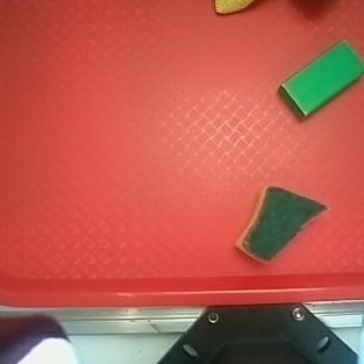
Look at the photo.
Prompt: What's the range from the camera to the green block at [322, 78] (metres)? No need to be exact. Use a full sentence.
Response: In camera coordinates, the green block at [322, 78] has a depth of 0.28 m.

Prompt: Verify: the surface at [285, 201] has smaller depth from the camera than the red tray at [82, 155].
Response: Yes.

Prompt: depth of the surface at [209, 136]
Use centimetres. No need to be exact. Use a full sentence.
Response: The depth of the surface at [209, 136] is 30 cm.

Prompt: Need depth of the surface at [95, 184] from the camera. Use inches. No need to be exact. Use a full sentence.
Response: The distance between the lens and the surface at [95, 184] is 12 in.

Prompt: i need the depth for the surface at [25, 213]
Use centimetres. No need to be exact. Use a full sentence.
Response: The surface at [25, 213] is at a depth of 30 cm.

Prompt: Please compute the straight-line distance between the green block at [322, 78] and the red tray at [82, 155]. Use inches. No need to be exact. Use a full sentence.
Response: The direct distance between the green block at [322, 78] and the red tray at [82, 155] works out to 8 in.

